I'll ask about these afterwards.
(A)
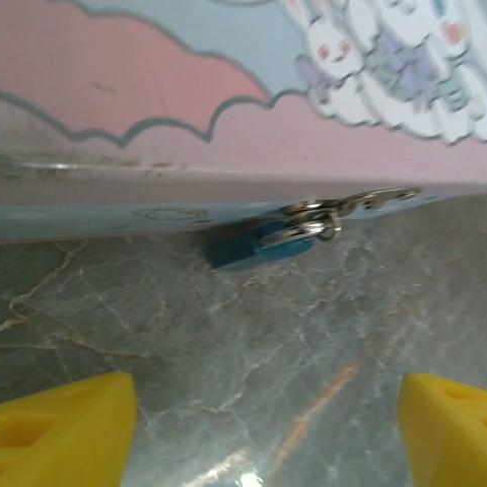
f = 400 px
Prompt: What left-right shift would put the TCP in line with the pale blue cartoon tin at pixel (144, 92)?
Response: left: 15 mm

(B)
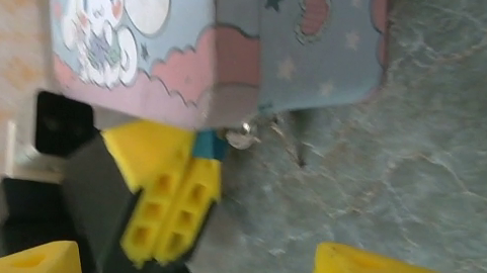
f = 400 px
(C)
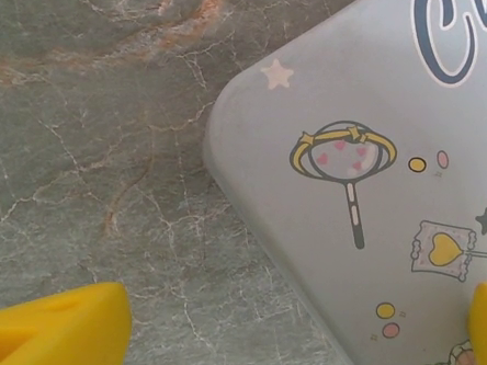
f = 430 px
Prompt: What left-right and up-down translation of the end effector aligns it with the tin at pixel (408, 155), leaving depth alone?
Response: right: 23 mm, then up: 31 mm

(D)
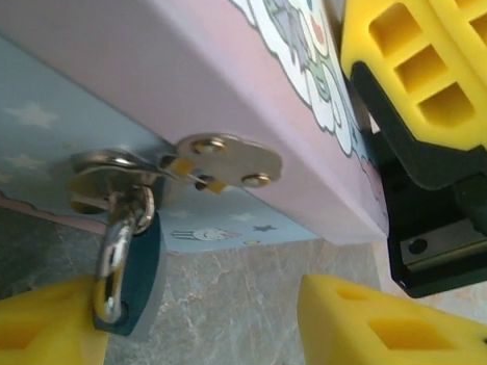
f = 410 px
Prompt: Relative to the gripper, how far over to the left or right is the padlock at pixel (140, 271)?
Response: left: 13 mm

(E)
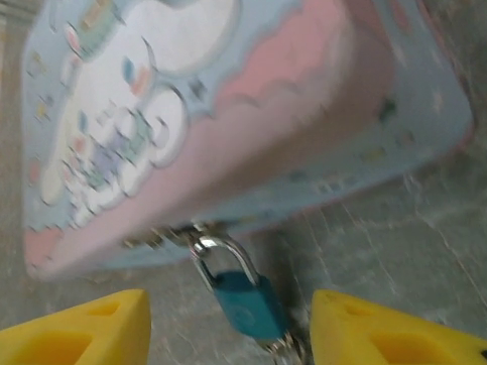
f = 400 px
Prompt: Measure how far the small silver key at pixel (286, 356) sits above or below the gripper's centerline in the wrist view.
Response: down: 66 mm

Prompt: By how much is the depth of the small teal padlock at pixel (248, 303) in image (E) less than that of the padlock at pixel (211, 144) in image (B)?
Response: 23 mm

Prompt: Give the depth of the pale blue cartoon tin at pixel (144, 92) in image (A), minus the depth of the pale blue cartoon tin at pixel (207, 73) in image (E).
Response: -41 mm

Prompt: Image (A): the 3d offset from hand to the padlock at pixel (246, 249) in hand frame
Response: left: 6 mm, then up: 20 mm, then forward: 35 mm

